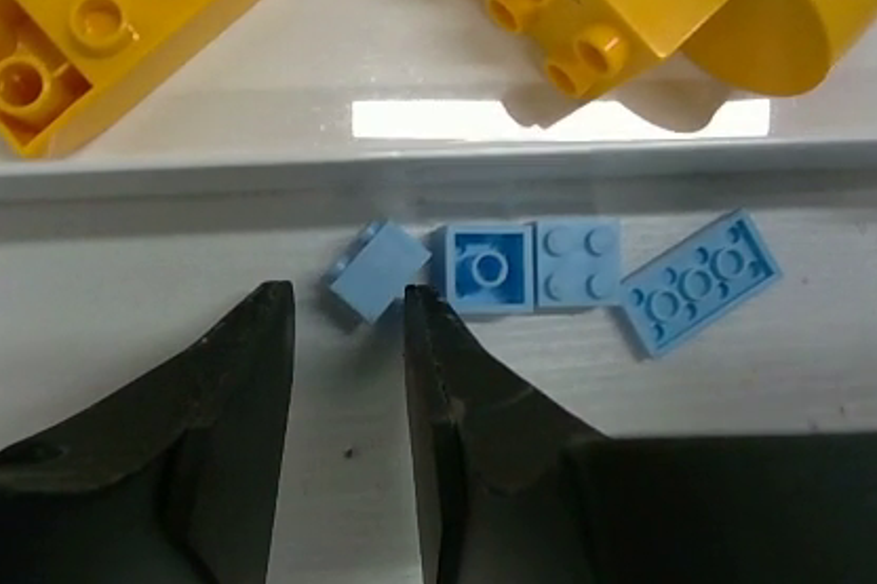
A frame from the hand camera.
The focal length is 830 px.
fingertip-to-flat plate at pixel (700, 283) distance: 6.7 cm.
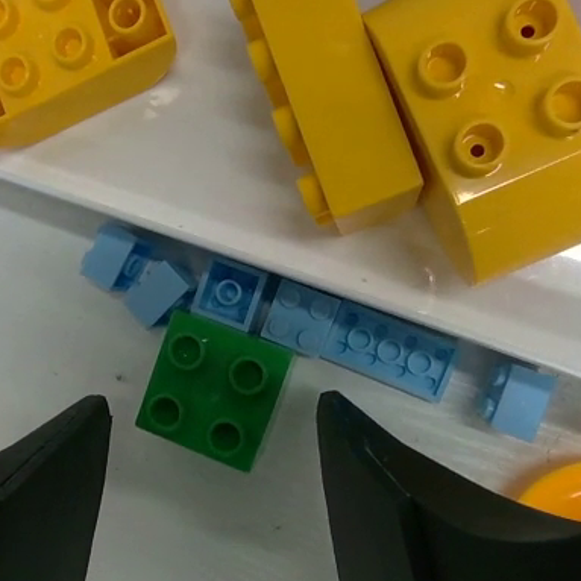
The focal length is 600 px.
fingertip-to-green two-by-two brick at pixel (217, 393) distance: 0.6 cm.
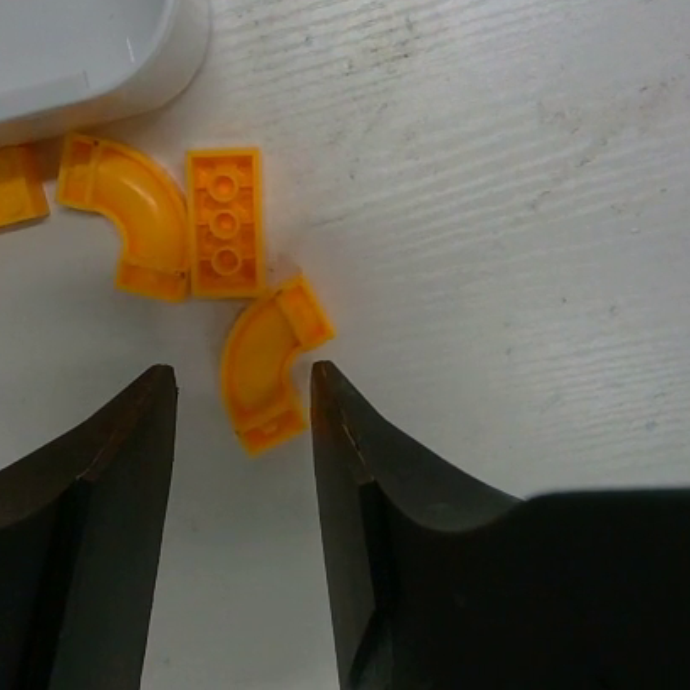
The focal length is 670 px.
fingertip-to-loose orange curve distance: 1.0 cm.
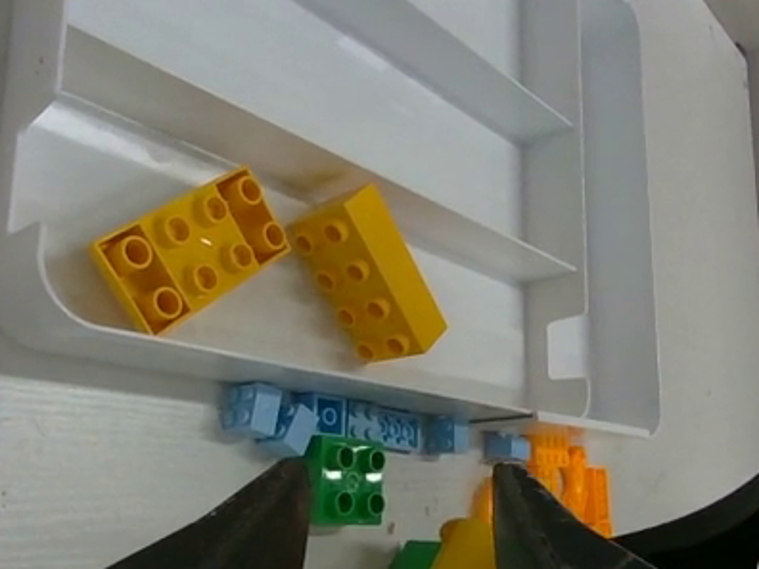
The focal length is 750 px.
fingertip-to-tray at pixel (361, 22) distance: 23.4 cm.
